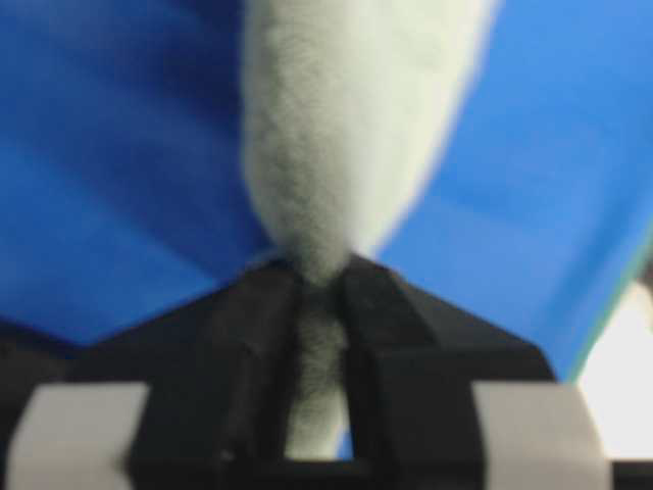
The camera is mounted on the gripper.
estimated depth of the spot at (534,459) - 8 centimeters.
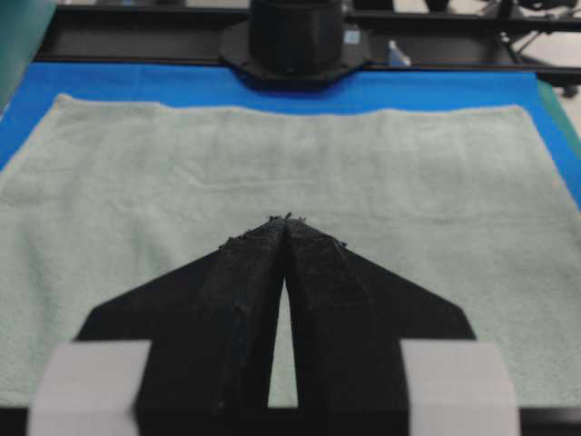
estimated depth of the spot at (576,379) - 9 centimeters.
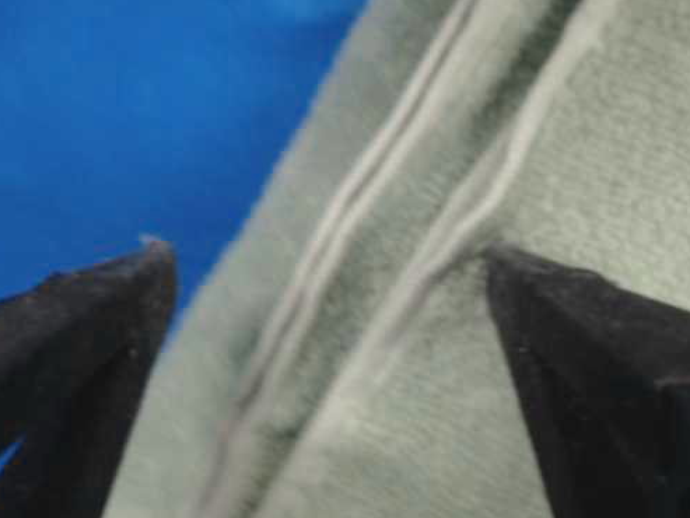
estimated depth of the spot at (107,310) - 13 centimeters.
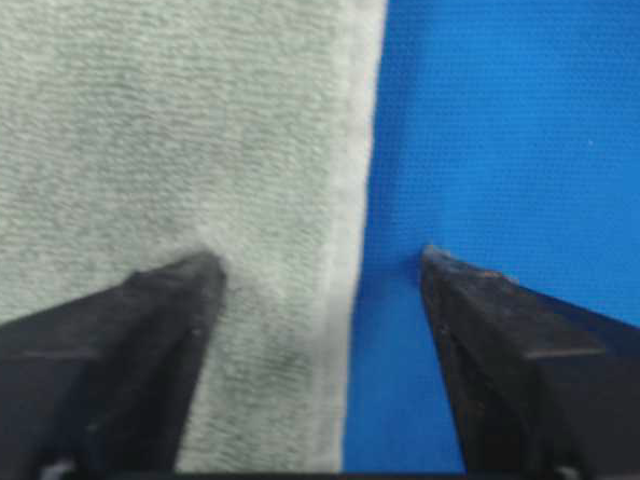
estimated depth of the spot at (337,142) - 15 centimeters.
